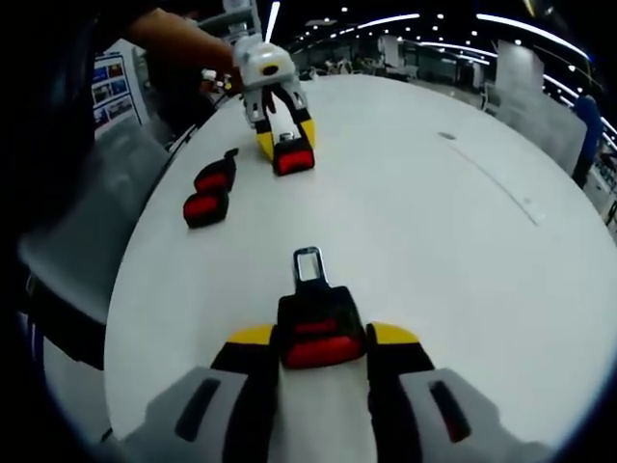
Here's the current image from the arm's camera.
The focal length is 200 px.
Query: For the point at (233, 340) and the point at (362, 237), whose distance to the camera is larger?
1: the point at (233, 340) 2: the point at (362, 237)
Result: 2
Query: How far does the point at (474, 310) sit from the point at (342, 347)?
1: 5.7 cm 2: 11.1 cm
Result: 2
Query: How far away does the point at (461, 313) sit from the point where this was shot?
1: 11.6 cm 2: 6.2 cm
Result: 1
Query: Of the point at (286, 194) and the point at (474, 310), which is a longer way from the camera?
1: the point at (474, 310) 2: the point at (286, 194)
Result: 2
Query: Give the depth of the point at (342, 347) relative to the camera.
1: 5.1 cm 2: 9.5 cm
Result: 2
